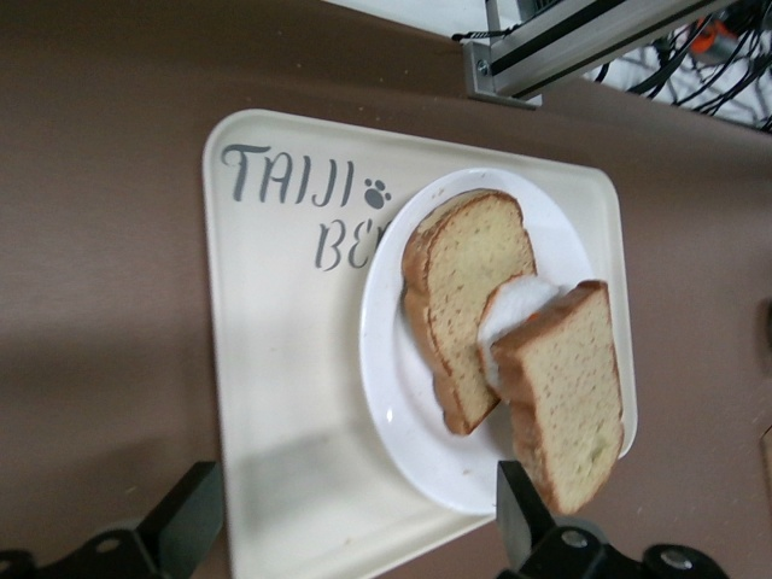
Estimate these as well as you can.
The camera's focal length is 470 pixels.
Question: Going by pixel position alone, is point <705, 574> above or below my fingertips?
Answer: below

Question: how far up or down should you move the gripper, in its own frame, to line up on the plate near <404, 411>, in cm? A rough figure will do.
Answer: down: 2 cm

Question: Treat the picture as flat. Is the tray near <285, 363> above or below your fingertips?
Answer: above

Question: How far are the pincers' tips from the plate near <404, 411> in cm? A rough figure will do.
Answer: 13 cm

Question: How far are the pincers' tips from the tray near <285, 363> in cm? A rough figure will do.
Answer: 11 cm

